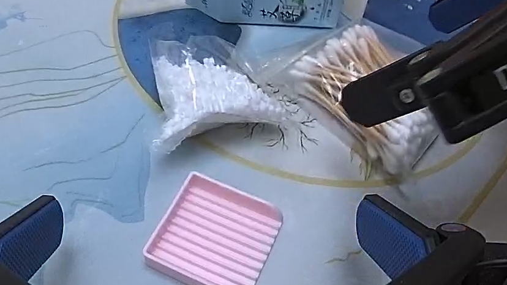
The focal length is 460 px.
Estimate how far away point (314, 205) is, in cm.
18.8
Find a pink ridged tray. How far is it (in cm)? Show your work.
Pixel: (212, 254)
Edge pixels: (165, 215), (266, 261)
Size in the image = √((266 − 165)² + (261 − 215)²) = 111 px
Physical size ≈ 4.3 cm
Depth = focal length × physical size ÷ size in the image = 460 × 4.3 ÷ 111 = 17.8 cm
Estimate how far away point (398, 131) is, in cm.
19.2
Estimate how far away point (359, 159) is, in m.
0.206
